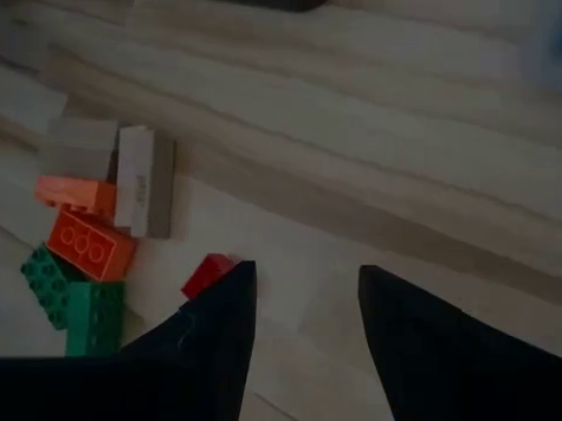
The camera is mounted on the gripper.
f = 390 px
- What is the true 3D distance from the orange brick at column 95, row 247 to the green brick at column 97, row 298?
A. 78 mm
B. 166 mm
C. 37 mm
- C.
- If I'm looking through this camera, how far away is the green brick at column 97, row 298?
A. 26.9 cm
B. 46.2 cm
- A.
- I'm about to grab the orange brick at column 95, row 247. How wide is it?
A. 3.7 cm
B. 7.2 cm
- A.
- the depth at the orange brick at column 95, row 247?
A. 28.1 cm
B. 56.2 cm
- A.
